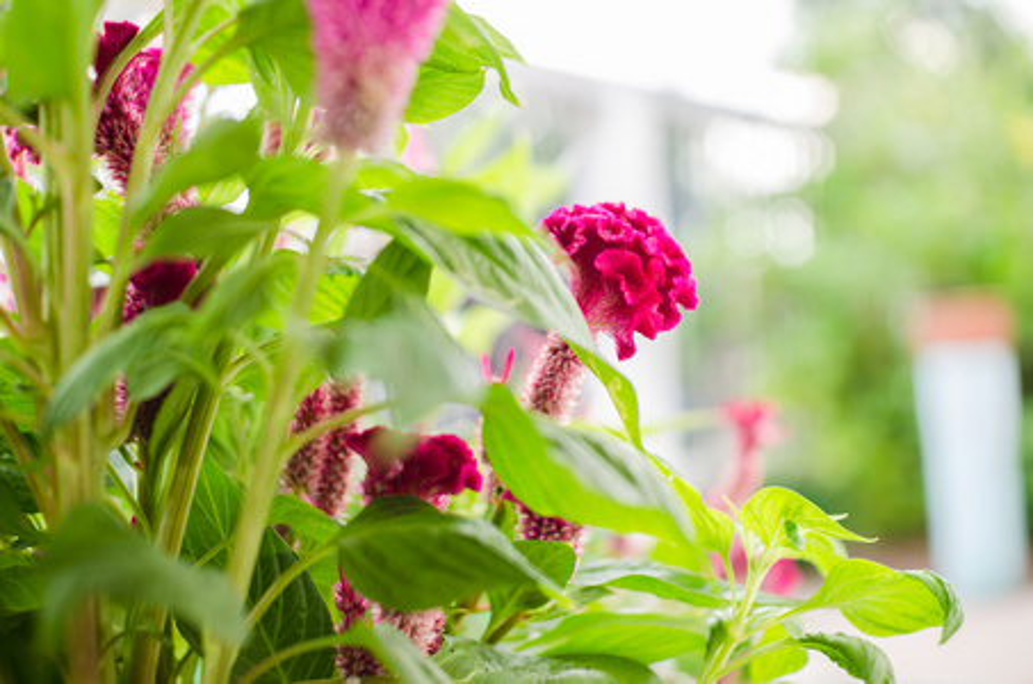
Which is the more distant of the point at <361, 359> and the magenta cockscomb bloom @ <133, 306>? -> The magenta cockscomb bloom @ <133, 306>
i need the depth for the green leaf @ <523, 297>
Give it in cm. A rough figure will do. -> 55 centimetres
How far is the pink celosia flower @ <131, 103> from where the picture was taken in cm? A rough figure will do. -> 64 centimetres
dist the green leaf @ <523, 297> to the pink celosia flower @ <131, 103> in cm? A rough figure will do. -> 20 centimetres
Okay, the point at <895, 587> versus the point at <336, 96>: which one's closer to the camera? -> The point at <336, 96>
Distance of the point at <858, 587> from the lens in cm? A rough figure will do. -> 67 centimetres
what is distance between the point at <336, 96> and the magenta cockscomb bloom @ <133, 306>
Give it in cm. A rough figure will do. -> 19 centimetres
